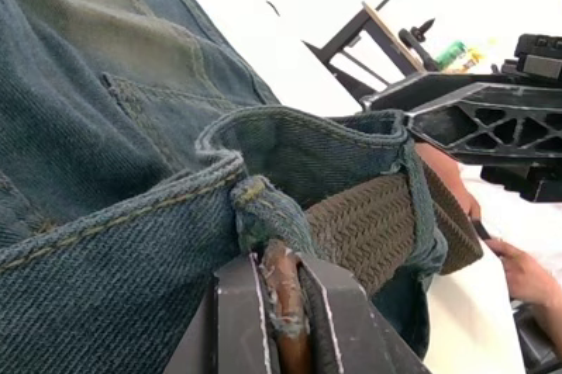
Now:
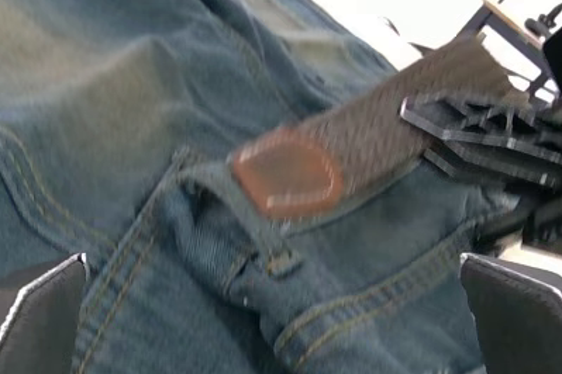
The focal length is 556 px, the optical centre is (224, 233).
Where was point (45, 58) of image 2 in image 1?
out of view
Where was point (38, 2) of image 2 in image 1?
out of view
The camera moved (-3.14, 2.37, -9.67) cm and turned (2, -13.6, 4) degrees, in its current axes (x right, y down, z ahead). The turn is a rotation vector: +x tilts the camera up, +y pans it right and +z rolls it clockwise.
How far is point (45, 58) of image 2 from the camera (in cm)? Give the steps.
Match in image 1: out of view, so can't triangulate
Estimated depth ≈ 22.7 cm
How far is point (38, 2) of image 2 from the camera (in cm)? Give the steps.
Match in image 1: out of view, so can't triangulate
Estimated depth ≈ 25.4 cm
